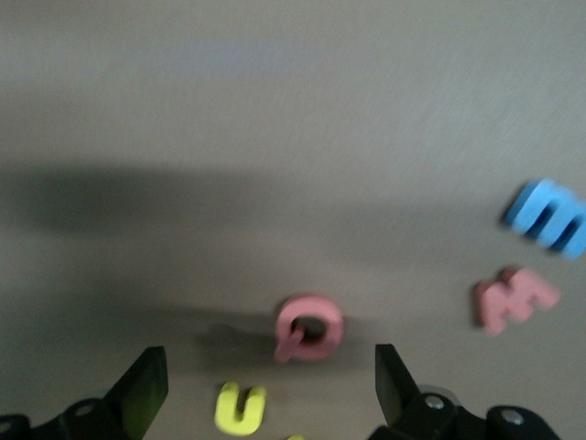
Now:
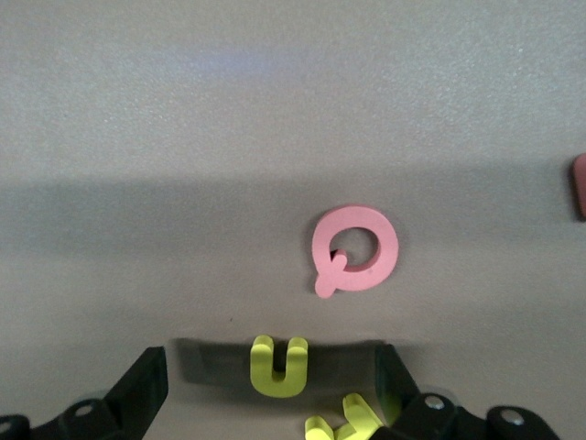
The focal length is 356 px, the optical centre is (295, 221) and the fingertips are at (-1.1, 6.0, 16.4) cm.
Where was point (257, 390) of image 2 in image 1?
[220, 426]
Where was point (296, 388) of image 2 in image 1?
[251, 427]
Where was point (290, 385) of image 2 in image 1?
[247, 425]
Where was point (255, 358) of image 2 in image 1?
[222, 401]
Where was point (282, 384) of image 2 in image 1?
[240, 424]
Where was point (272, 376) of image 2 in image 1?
[233, 416]
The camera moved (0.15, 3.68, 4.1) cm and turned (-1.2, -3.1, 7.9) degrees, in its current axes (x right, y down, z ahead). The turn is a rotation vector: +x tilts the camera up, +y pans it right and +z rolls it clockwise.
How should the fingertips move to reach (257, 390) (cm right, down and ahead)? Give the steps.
Match in image 1: (220, 426)
Lens distortion: small
Without the rotation = (220, 426) rotated by (1.2, 3.1, -7.9) degrees = (268, 422)
Shift in y = 422 - 390 = 32 px
Pixels from centre = 422 - 221 = 201 px
Depth = (focal length × move down - pixels from centre × move ahead) / shift = (356 × 3.68 - 201 × 4.1) / 32 = (1310.08 - 824.1) / 32 = 485.98 / 32 = 15.2 cm
Right of the camera = (x - centre x) × depth / focal length = (257 - 295) × 15.2 / 356 = -1.6 cm
Down from the camera = (y - centre y) × depth / focal length = (390 - 221) × 15.2 / 356 = 7.2 cm
From the fingertips = (right, down, depth) - fingertips = (-1.6, 7.2, 15.2) - (-1.1, 6.0, 16.4) = (-0.5, 1.2, -1.2) cm
Is that point where the fingertips would close? maybe
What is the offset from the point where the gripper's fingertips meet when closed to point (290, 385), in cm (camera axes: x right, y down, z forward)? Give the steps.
Match in image 1: (247, 425)
Lens distortion: small
Without the rotation = (247, 425) rotated by (1.2, 3.1, -7.9) degrees = (294, 418)
Shift in y = 418 - 385 = 33 px
Pixels from centre = 418 - 221 = 197 px
Depth = (focal length × move down - pixels from centre × move ahead) / shift = (356 × 3.68 - 197 × 4.1) / 33 = (1310.08 - 807.7) / 33 = 502.38 / 33 = 15.2 cm
Right of the camera = (x - centre x) × depth / focal length = (290 - 295) × 15.2 / 356 = -0.2 cm
Down from the camera = (y - centre y) × depth / focal length = (385 - 221) × 15.2 / 356 = 7.0 cm
From the fingertips = (right, down, depth) - fingertips = (-0.2, 7.0, 15.2) - (-1.1, 6.0, 16.4) = (0.9, 1.0, -1.2) cm
Is that point where the fingertips would close? yes
